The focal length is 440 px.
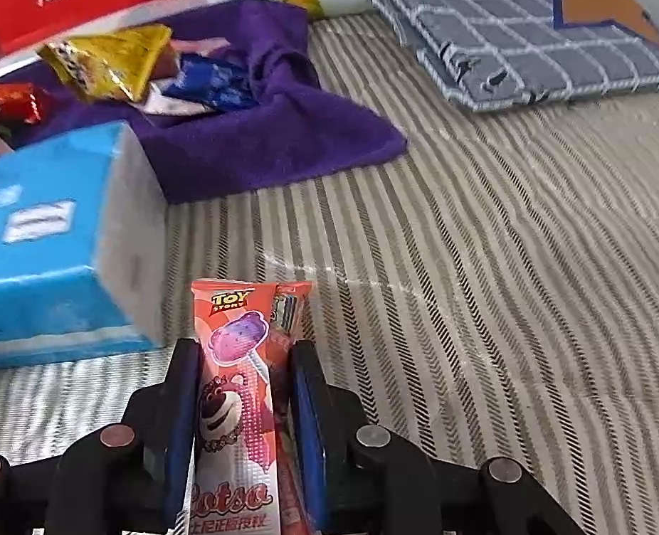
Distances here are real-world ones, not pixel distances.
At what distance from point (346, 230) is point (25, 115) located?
268 mm

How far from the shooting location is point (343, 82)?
27.0 centimetres

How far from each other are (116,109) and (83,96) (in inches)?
1.61

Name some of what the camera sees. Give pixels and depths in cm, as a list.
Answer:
- Lotso packets (240, 469): 8.9 cm

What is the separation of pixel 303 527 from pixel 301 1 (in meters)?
0.371

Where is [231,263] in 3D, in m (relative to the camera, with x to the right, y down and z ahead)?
(-0.041, -0.002, 0.180)

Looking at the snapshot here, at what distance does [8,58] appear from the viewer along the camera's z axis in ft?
0.998

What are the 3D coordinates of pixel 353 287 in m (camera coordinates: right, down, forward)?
(0.009, 0.008, 0.169)

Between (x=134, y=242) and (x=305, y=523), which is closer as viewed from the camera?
(x=305, y=523)

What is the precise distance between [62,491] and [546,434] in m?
0.137

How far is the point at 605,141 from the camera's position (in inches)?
8.54

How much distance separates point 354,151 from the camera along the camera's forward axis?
0.211m

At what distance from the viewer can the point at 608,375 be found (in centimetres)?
13.6

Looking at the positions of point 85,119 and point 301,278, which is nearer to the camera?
point 301,278

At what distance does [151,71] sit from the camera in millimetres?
237

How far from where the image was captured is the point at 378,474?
0.075 meters

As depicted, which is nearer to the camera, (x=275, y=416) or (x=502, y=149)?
(x=275, y=416)

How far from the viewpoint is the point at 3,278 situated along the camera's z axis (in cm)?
10.9
